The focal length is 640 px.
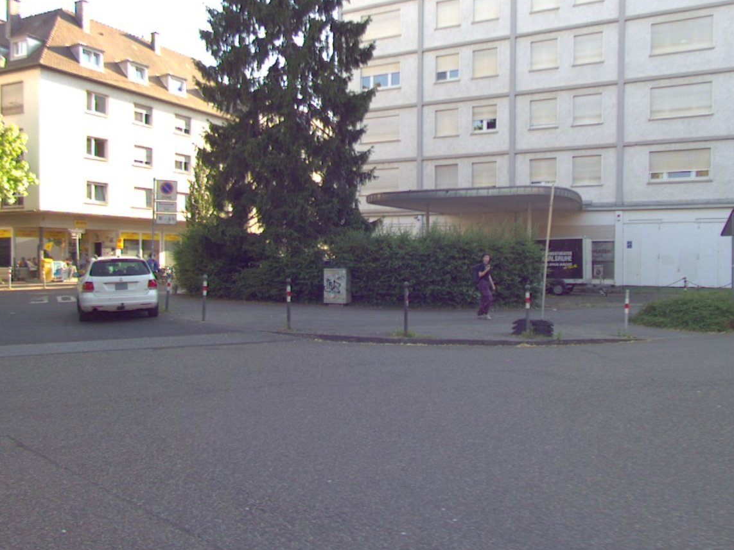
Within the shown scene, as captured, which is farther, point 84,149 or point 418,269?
point 84,149

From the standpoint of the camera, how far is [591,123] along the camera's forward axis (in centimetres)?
3078

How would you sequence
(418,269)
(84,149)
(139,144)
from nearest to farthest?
(418,269)
(84,149)
(139,144)

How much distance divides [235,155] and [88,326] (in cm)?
879

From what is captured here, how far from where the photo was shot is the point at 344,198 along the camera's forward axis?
21416 mm

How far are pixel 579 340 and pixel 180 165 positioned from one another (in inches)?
1675

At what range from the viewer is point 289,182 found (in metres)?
20.6

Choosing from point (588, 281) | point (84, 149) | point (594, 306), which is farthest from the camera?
point (84, 149)

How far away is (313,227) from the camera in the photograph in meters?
20.4

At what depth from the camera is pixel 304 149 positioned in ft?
74.4

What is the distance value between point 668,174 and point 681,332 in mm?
17407

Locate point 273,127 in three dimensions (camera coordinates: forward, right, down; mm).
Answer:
(20586, -2985, -4622)

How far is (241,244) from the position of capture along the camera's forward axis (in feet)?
66.3

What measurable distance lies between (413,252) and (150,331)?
867 centimetres

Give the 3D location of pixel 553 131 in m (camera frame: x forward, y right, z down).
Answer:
(31.64, 9.33, -6.94)

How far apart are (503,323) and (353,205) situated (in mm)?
8551

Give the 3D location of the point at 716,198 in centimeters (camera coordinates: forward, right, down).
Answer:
(2821, 1565, -333)

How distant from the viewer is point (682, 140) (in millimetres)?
28771

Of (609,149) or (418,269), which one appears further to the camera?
(609,149)

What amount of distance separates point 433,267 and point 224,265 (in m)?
7.39

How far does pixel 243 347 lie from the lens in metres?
11.0

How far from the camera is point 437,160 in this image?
114ft
